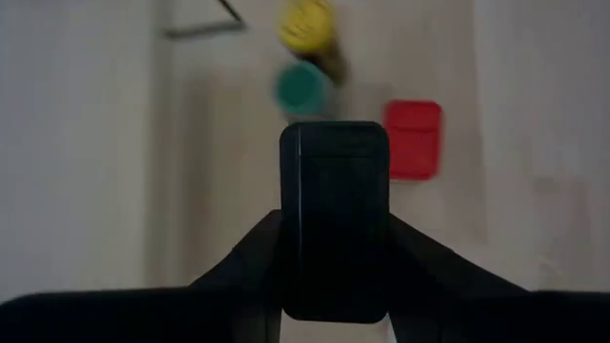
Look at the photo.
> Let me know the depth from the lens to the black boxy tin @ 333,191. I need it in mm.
81 mm
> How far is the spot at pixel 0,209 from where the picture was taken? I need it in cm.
45.7 cm
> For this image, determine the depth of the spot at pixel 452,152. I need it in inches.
12.5 in
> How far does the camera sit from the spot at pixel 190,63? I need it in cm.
40.1 cm
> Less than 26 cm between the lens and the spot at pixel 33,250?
no
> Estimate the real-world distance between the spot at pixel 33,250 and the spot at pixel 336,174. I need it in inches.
21.0 in
